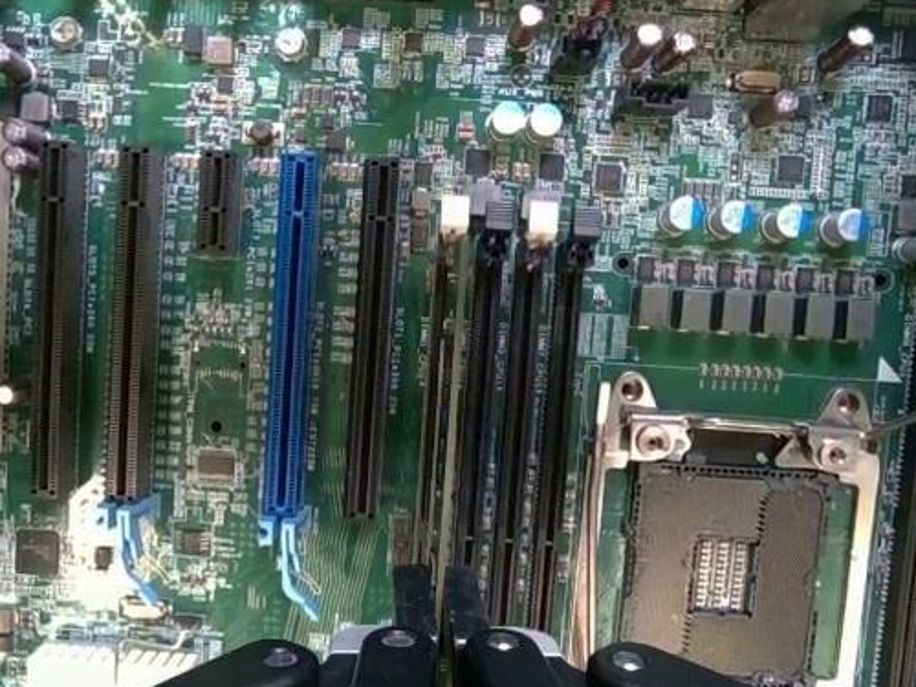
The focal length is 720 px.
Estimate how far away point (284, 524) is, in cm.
17.5
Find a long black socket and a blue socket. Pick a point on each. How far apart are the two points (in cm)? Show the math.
Long black socket: at (378, 330), depth ≈ 18.2 cm
Blue socket: at (288, 330), depth ≈ 17.9 cm
Gap in the image plane ≈ 2.2 cm
Depth gap = 18.2 − 17.9 = 0.3 cm
Total distance = √(gap in the image plane² + depth gap²) = √(2.2² + 0.3²) = 2.2 cm
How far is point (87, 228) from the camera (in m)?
0.18
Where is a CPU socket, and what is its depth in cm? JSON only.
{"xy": [728, 557], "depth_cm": 18.7}
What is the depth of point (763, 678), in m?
0.19
